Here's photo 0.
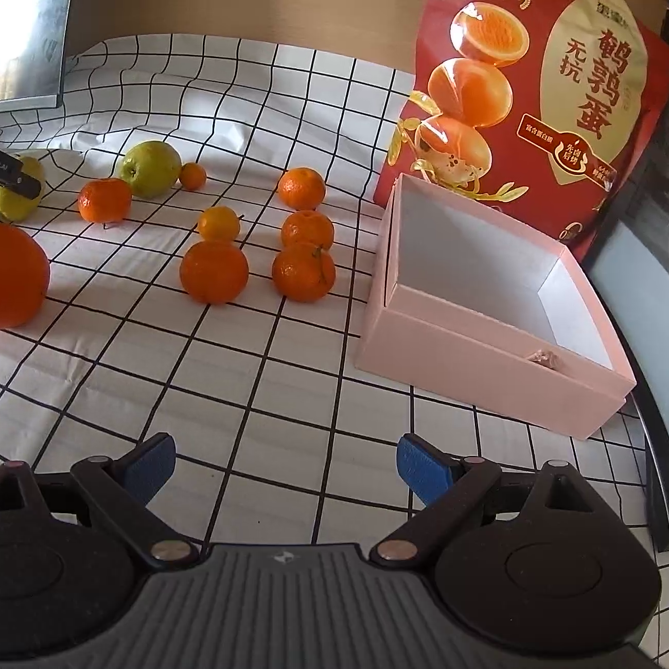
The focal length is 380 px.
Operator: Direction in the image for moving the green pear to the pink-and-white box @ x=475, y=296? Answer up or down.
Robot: Down.
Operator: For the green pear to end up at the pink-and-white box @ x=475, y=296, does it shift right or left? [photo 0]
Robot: Right.
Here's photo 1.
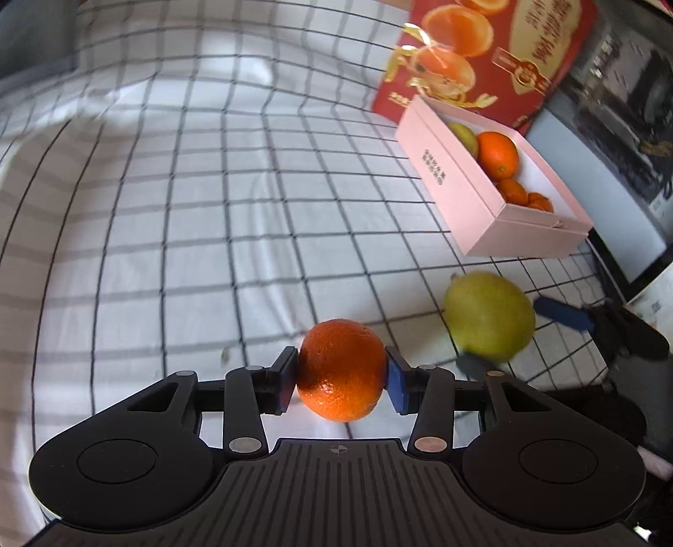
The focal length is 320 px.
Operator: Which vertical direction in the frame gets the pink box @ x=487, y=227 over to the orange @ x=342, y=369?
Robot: Down.
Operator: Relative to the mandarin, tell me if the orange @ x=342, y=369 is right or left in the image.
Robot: Left.
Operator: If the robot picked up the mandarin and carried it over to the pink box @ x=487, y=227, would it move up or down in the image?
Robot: Down.
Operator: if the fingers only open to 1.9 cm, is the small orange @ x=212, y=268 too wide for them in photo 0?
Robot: Yes.
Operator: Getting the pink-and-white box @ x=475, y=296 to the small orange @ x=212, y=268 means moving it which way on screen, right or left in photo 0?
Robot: Left.
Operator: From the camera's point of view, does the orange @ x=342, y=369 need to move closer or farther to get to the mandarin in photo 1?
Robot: Farther.
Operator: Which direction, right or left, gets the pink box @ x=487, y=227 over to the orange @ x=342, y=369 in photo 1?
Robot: Left.
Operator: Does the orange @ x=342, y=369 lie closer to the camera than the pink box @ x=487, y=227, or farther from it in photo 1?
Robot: Closer.
